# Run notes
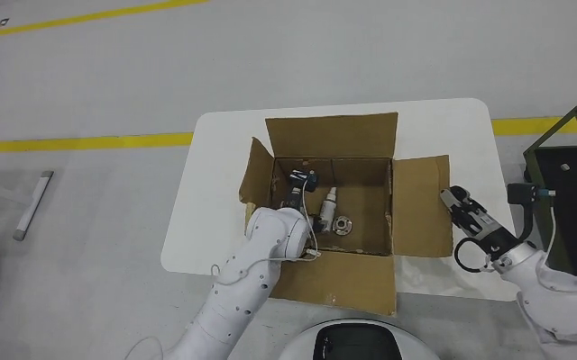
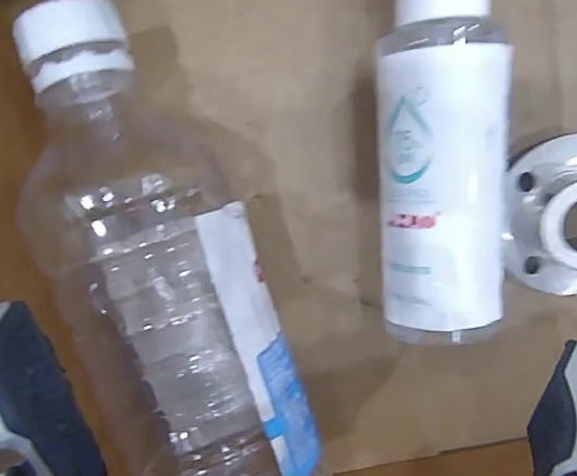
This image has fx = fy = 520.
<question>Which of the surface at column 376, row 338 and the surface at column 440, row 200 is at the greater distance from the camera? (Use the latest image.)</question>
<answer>the surface at column 376, row 338</answer>
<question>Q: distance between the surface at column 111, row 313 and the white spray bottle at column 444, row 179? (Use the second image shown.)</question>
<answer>107 millimetres</answer>
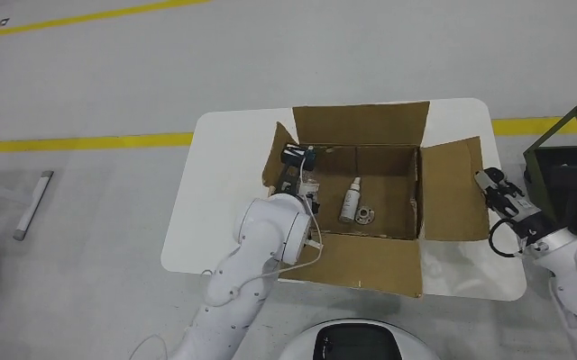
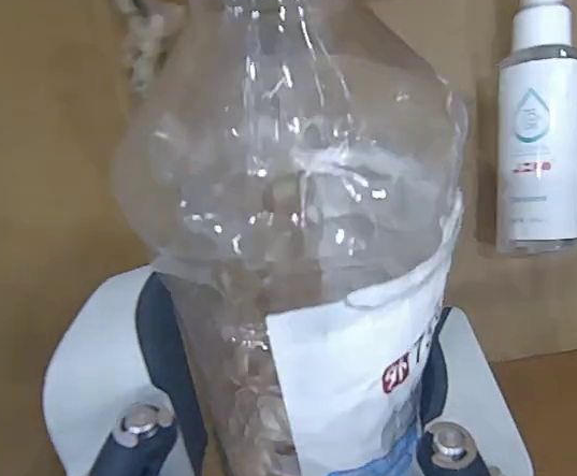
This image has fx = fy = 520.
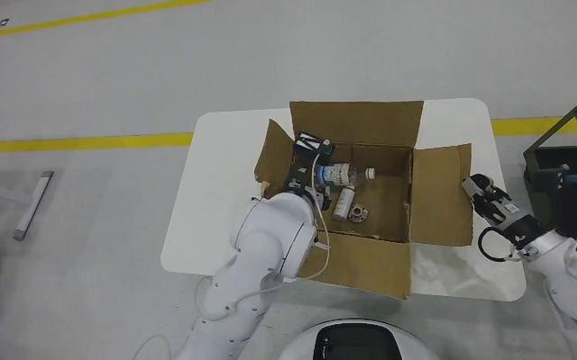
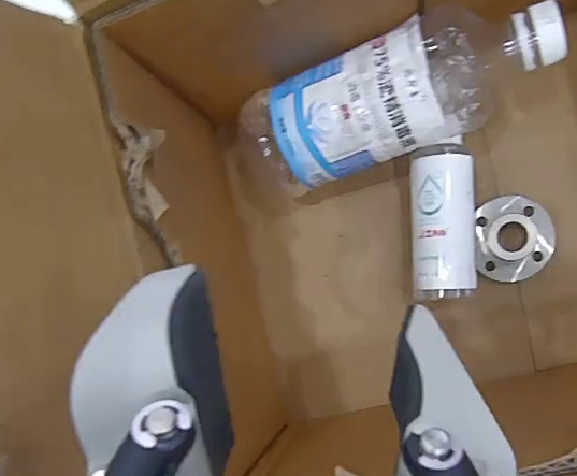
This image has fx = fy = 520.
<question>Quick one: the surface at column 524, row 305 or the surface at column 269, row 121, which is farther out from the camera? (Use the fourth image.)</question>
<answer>the surface at column 524, row 305</answer>
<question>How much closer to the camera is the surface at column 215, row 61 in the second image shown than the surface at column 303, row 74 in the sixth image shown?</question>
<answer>127 millimetres</answer>
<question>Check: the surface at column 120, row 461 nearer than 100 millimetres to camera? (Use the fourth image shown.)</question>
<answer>yep</answer>
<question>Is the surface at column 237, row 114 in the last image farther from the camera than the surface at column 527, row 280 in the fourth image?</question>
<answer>yep</answer>
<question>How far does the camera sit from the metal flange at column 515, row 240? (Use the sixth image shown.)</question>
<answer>321 millimetres</answer>
